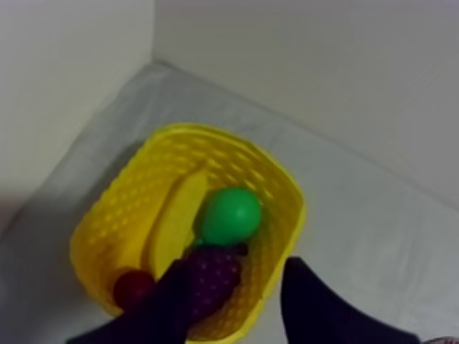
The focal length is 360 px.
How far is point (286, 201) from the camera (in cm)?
39.9
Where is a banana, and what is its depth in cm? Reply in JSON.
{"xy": [175, 220], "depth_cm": 41.8}
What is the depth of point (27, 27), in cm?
29.3
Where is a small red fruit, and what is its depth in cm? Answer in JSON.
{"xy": [132, 286], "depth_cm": 33.0}
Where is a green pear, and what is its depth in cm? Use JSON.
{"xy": [231, 215], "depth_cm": 40.1}
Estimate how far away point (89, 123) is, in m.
0.492
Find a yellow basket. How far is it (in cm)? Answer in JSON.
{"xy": [269, 178], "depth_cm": 41.1}
